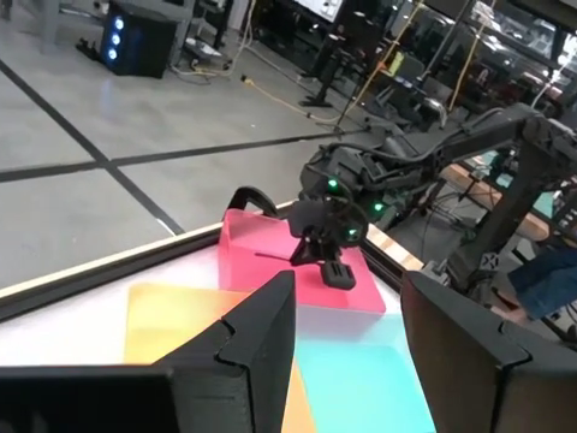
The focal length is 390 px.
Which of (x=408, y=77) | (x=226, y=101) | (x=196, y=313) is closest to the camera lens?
(x=196, y=313)

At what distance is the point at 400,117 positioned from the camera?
15.486ft

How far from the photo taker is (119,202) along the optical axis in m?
1.93

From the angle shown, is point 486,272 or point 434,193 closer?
point 486,272

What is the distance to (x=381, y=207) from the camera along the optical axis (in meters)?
0.54

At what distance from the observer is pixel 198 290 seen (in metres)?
0.47

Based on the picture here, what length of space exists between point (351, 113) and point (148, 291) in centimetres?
476.4

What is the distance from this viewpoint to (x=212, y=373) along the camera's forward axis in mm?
45

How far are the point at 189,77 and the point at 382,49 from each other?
196.6 cm

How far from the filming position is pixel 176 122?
9.434ft

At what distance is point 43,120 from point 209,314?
87.34 inches

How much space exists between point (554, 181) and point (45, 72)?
3029mm

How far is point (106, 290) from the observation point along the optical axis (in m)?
0.50

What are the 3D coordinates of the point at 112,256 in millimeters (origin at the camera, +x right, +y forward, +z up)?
(-235, 534, -54)

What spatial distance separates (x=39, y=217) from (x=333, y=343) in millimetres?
1546

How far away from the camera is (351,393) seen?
20.45 inches

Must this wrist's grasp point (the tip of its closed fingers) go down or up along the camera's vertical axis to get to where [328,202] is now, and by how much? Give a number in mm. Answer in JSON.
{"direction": "up", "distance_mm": 38}

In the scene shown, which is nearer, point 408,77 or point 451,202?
point 451,202

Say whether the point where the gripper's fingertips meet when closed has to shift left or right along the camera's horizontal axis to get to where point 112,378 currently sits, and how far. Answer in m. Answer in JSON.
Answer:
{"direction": "left", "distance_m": 0.033}

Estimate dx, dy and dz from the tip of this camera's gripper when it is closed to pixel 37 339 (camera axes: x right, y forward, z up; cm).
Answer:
(-27.5, 30.5, -10.7)

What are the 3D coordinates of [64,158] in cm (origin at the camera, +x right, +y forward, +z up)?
(-112.7, 202.9, 29.3)

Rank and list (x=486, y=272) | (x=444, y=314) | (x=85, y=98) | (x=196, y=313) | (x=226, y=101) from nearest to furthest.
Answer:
(x=444, y=314), (x=196, y=313), (x=486, y=272), (x=85, y=98), (x=226, y=101)

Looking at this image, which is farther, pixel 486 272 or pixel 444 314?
pixel 486 272

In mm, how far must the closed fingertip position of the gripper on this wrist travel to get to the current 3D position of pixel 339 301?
564

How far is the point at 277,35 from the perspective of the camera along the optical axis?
540.9 centimetres

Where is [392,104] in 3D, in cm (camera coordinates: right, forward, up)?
(128.5, 472.7, 138.2)

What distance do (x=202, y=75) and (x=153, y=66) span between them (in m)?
0.73
